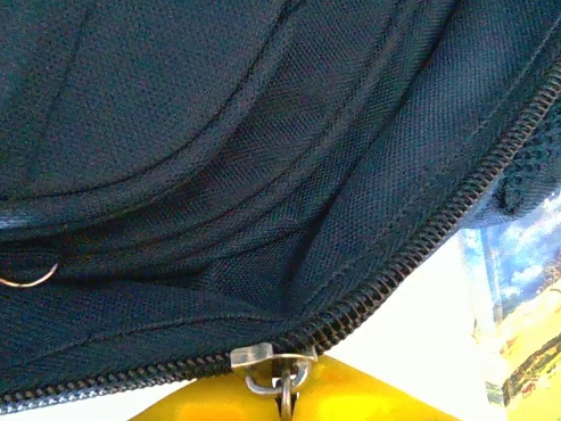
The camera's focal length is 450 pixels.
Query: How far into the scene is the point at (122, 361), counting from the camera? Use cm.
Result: The depth is 8.8 centimeters.
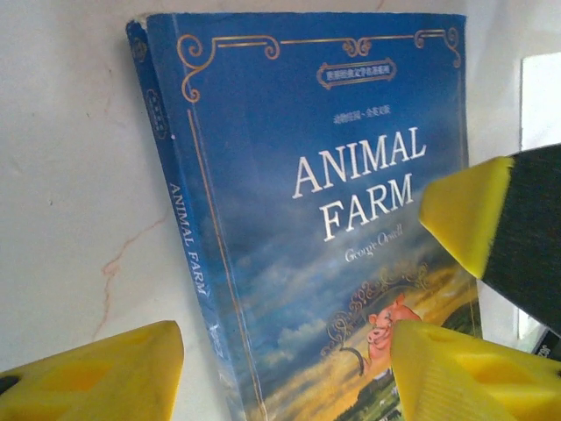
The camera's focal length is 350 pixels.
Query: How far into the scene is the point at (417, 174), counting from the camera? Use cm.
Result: The depth is 14.9 centimeters.
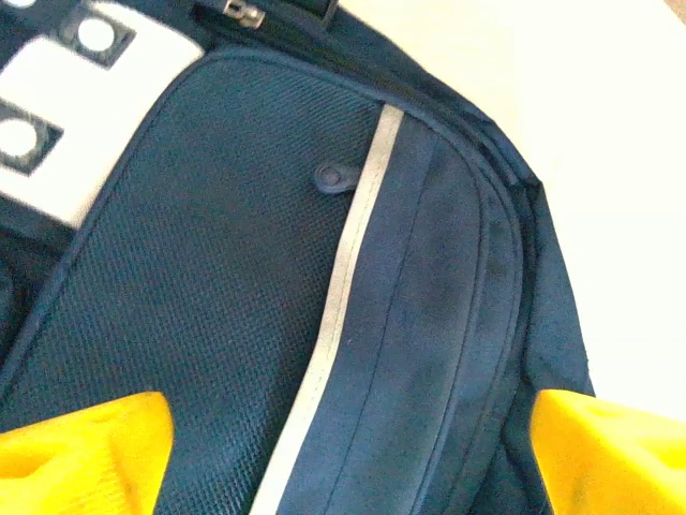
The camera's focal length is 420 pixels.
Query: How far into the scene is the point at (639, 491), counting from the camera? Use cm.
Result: The depth is 6.1 centimeters.
